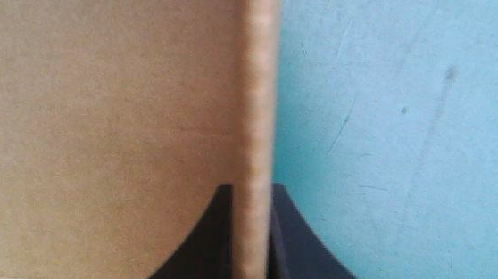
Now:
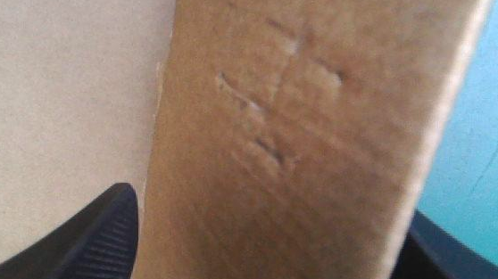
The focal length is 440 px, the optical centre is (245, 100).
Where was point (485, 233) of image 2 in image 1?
[337, 177]
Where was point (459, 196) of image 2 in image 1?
[322, 150]
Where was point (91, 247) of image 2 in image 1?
on the gripper
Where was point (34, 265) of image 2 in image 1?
on the gripper
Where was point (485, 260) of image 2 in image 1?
on the gripper
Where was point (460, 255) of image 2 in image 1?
on the gripper
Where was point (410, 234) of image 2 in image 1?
on the gripper
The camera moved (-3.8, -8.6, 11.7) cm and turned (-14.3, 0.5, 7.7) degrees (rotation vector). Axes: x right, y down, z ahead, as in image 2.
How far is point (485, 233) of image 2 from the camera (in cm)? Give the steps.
Match in image 1: (337, 177)
Lens distortion: small
Without the rotation = (337, 177) rotated by (14.3, -0.5, -7.7) degrees = (334, 54)
Disparity in y = 54 − 233 = -179 px
Pixels from centre = 54 − 100 = -46 px
Depth = (focal length × move down − pixels from centre × move ahead) / disparity = (440 × (-8.6) − (-46) × 11.7) / (-179) = (-3784 − (-538.2)) / (-179) = -3245.8 / (-179) = 18.1 cm
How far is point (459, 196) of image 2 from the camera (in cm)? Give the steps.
Match in image 1: (322, 150)
Lens distortion: small
Without the rotation = (322, 150) rotated by (14.3, -0.5, -7.7) degrees = (317, 29)
Disparity in y = 29 − 196 = -167 px
Pixels from centre = 29 − 100 = -71 px
Depth = (focal length × move down − pixels from centre × move ahead) / disparity = (440 × (-8.6) − (-71) × 11.7) / (-167) = (-3784 − (-830.7)) / (-167) = -2953.3 / (-167) = 17.7 cm
